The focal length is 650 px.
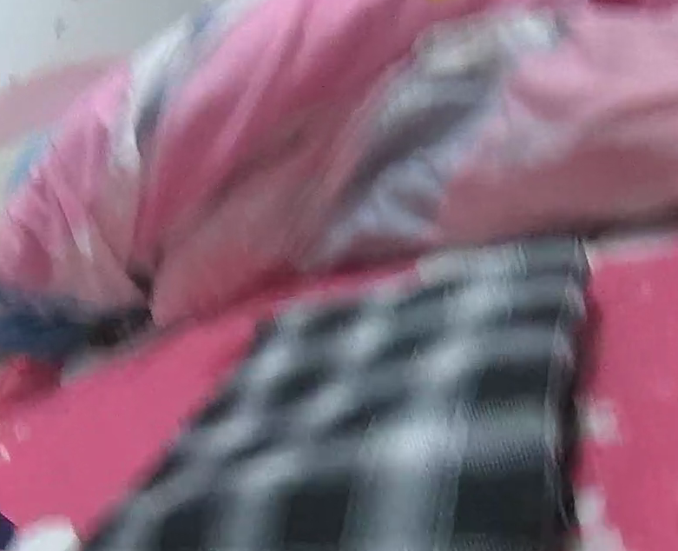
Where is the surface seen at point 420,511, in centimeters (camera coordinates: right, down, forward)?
(2.5, 7.4, 19.5)

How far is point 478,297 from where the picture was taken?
1.074 ft

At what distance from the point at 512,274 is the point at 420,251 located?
24.2cm

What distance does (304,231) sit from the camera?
25.51 inches

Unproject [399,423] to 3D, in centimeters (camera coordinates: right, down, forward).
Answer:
(2.4, 5.8, 25.0)

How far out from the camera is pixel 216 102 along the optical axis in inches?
23.94

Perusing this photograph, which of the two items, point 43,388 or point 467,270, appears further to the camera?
point 43,388

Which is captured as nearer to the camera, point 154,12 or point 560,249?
point 560,249

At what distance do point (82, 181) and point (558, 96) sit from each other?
0.490 meters

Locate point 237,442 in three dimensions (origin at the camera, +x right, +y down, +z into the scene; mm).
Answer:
(-54, 86, 333)

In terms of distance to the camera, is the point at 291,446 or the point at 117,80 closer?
the point at 291,446

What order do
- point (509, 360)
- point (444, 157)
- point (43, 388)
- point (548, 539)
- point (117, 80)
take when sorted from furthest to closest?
point (43, 388) → point (117, 80) → point (444, 157) → point (509, 360) → point (548, 539)

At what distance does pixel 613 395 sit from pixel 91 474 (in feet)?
1.227

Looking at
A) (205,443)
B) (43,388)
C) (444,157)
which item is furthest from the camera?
(43,388)

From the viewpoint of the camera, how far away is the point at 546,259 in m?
0.349

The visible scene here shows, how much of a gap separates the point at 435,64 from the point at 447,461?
0.410 metres

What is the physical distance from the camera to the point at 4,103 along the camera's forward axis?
1493mm

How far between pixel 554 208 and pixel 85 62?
1.628 m

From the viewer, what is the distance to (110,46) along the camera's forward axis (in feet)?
5.839

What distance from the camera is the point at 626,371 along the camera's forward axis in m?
0.280

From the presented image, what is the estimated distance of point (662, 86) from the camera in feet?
1.272

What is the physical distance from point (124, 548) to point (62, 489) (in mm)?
223

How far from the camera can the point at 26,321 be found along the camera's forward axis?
789 millimetres
